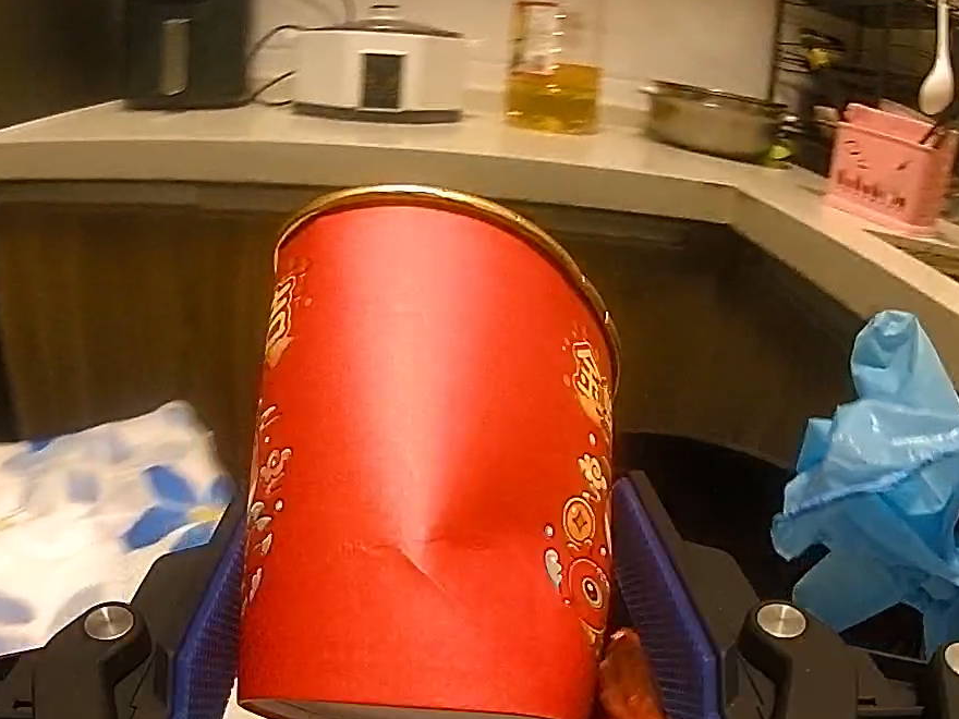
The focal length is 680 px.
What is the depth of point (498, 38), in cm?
118.9
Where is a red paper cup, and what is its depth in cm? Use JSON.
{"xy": [426, 570], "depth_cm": 7.8}
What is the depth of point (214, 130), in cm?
76.8
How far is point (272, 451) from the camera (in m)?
0.095
